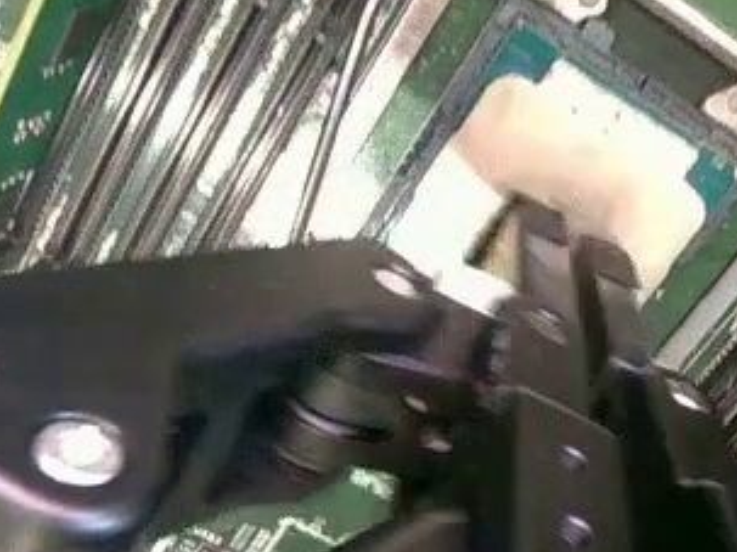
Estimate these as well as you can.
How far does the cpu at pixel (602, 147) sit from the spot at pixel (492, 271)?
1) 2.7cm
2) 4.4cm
1
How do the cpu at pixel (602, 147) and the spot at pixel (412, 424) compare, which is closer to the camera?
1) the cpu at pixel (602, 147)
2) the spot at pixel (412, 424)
2
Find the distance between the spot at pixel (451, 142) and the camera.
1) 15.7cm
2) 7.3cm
1
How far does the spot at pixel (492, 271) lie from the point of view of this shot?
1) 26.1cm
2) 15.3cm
2
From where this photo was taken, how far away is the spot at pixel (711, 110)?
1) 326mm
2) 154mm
2
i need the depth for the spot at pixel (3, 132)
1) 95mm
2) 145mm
2
